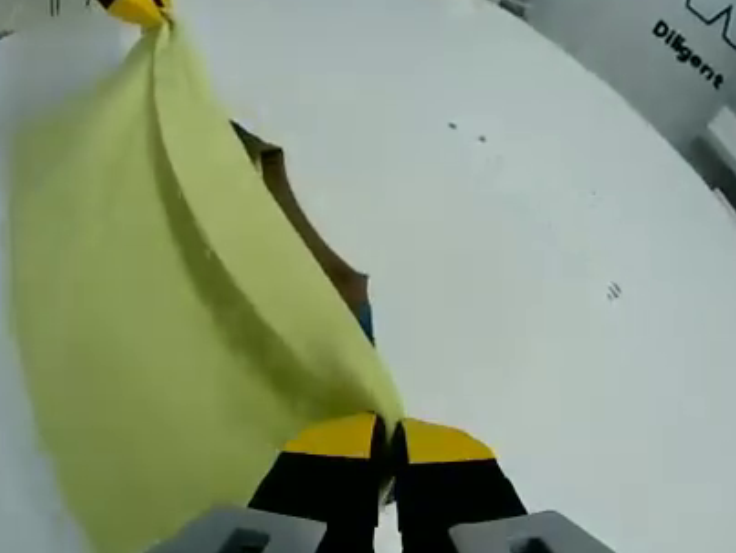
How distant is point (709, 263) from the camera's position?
1.312 feet

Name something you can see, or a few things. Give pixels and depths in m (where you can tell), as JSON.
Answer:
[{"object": "yellow cloth", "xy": [139, 294], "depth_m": 0.182}, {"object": "garment", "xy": [320, 254]}]

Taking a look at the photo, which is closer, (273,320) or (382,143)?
(273,320)

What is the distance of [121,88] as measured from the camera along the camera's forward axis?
0.761 feet

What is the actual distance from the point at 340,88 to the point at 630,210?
371 mm

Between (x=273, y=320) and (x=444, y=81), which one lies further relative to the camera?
(x=444, y=81)

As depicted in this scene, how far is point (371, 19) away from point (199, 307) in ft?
1.67

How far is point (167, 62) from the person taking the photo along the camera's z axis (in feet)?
0.77

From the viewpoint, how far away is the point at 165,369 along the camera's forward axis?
16.8 centimetres

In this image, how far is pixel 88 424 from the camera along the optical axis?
0.471 ft

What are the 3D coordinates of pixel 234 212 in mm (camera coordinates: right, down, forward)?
(-69, -32, 189)

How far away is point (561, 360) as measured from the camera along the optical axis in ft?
0.82

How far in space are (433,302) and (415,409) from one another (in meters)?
0.07

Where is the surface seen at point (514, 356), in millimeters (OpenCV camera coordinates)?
(97, 55, 242)

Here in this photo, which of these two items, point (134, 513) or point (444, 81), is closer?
point (134, 513)

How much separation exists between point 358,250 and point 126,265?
146mm

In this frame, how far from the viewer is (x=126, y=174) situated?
210mm

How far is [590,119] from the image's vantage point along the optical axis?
506mm
